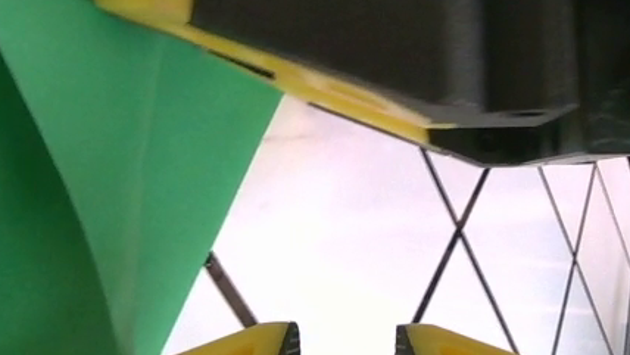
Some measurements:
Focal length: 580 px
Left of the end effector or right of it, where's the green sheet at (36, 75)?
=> left
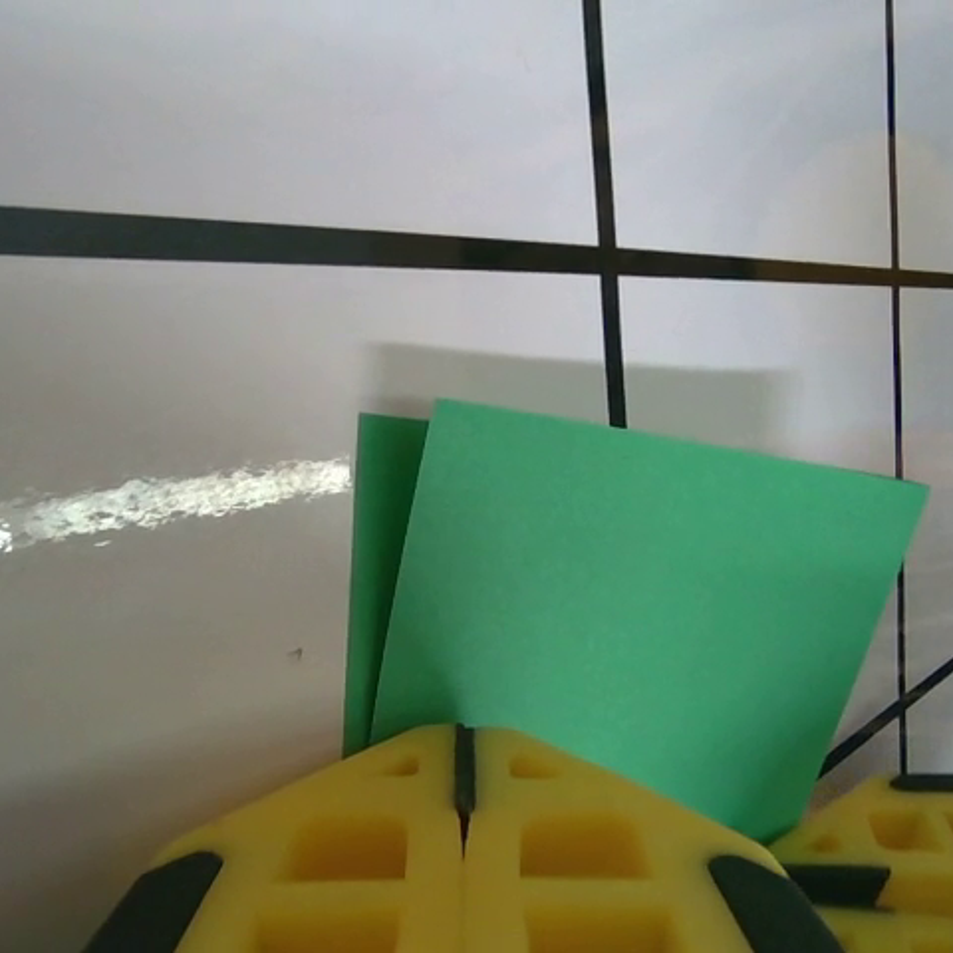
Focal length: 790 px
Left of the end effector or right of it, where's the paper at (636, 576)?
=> right
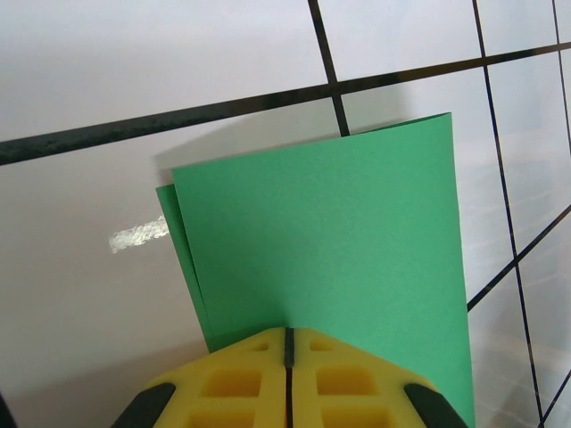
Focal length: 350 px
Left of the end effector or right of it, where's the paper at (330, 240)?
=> right
